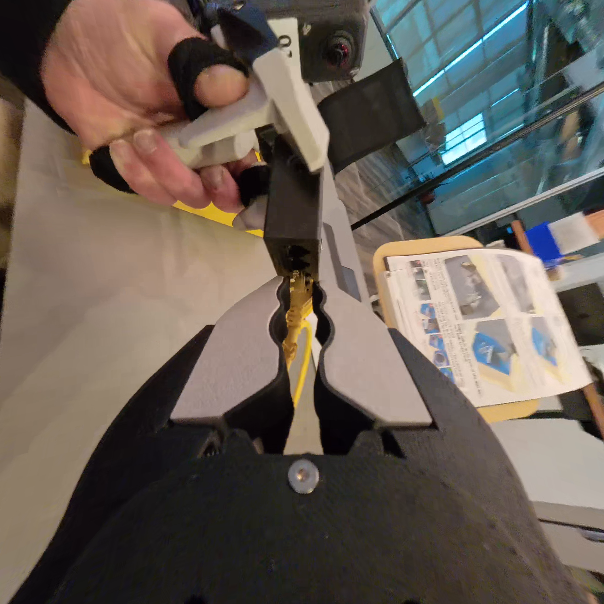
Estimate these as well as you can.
### Now determine: the surface at (573, 484) or the surface at (201, 67), which is farther from the camera?
The surface at (573, 484)

### Now determine: the surface at (487, 48) or the surface at (166, 208), which is farther from the camera?
The surface at (487, 48)

### I need to know: is the surface at (10, 114) over 200 millimeters from the camera?
Yes

### Estimate the camera's range to the surface at (350, 398). I need it in mm.
68 millimeters

### I'd like the distance from the camera to the surface at (154, 594). I need it in mm.
37 millimeters

### Please give distance of the surface at (10, 114) from the surface at (201, 67). I need it in mm.
345 millimeters

### What's the 3D distance the surface at (166, 208) to the surface at (350, 398)? I need it in mm.
399 millimeters

